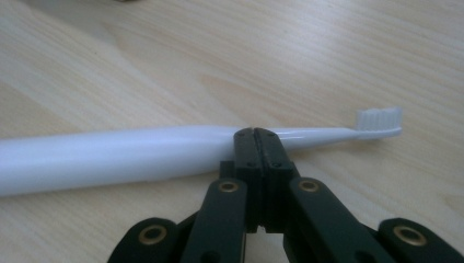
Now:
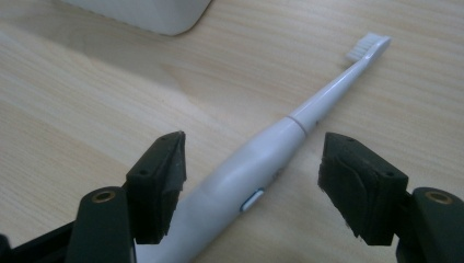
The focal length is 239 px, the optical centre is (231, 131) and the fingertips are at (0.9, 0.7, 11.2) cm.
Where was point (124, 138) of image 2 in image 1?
[46, 80]
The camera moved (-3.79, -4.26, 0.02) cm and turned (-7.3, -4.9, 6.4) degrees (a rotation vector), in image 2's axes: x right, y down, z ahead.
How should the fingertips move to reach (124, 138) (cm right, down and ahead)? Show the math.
Same point in image 1: (46, 80)
Lens distortion: small
With the camera's turn undone = (46, 80) rotated by (7.3, 4.9, -6.4) degrees = (66, 71)
Parallax in y = 71 - 138 = -67 px
Pixels from centre = 71 - 131 = -60 px
Depth = (focal length * move down - pixels from centre * move ahead) / parallax = (239 * (-4.26) - (-60) * 0.02) / (-67) = (-1018.14 - (-1.2)) / (-67) = -1016.94 / (-67) = 15.2 cm
Right of the camera = (x - centre x) * depth / focal length = (124 - 231) * 15.2 / 239 = -6.8 cm
Down from the camera = (y - centre y) * depth / focal length = (138 - 131) * 15.2 / 239 = 0.4 cm
From the fingertips = (right, down, depth) - fingertips = (-6.8, 0.4, 15.2) - (0.9, 0.7, 11.2) = (-7.7, -0.3, 4.0) cm
Between the fingers? no
